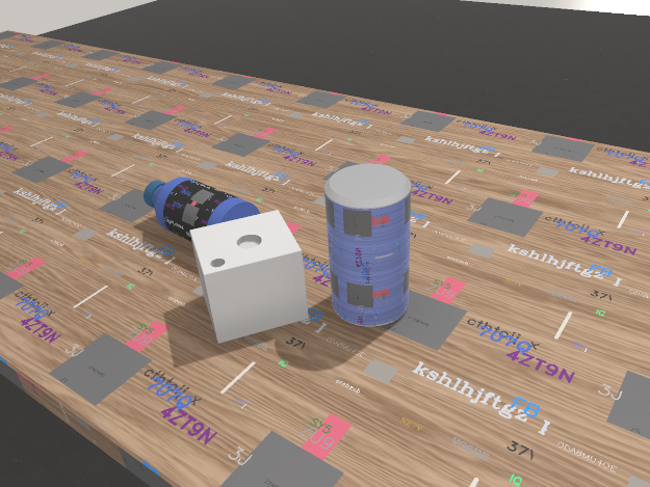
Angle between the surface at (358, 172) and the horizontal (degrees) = 0°
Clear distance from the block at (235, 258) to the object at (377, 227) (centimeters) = 2 cm
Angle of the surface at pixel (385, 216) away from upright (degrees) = 0°
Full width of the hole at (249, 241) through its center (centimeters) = 2 cm
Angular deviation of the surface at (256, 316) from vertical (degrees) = 0°
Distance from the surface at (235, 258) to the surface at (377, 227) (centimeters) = 11 cm
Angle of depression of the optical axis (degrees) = 34°
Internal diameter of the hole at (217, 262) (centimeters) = 1 cm
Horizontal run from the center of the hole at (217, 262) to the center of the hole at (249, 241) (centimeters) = 4 cm
